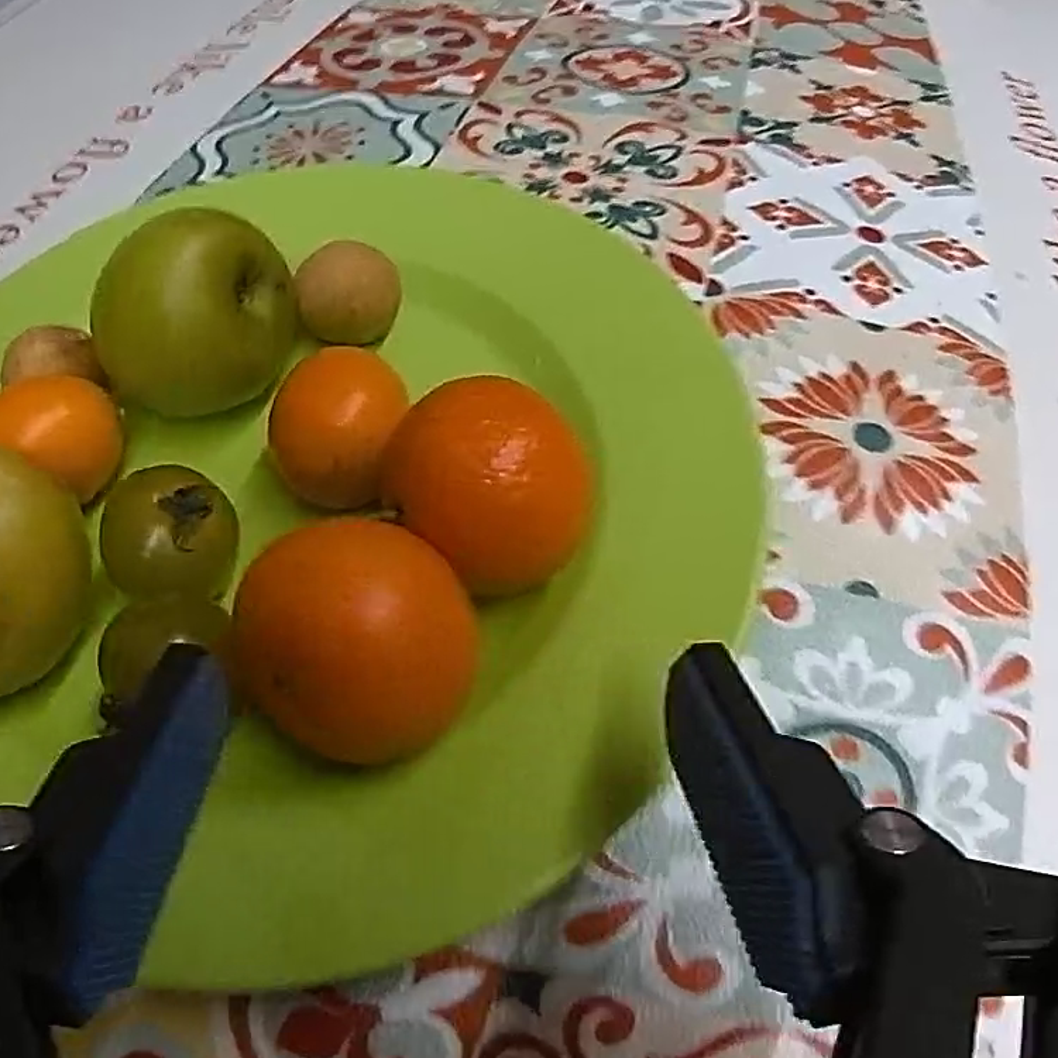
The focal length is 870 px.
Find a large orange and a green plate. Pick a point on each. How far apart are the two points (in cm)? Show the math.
Large orange: pixel (356, 639), depth ≈ 13.1 cm
Green plate: pixel (617, 357), depth ≈ 19.6 cm
Gap across the image ≈ 7.2 cm
Depth gap = 19.6 - 13.1 = 6.5 cm
Straight-line distance = sqrt(gap across the image^2 + depth gap^2) = sqrt(7.2^2 + 6.5^2) = 9.7 cm
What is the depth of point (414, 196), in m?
0.242
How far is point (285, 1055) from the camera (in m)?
0.117
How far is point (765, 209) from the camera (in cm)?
26.2
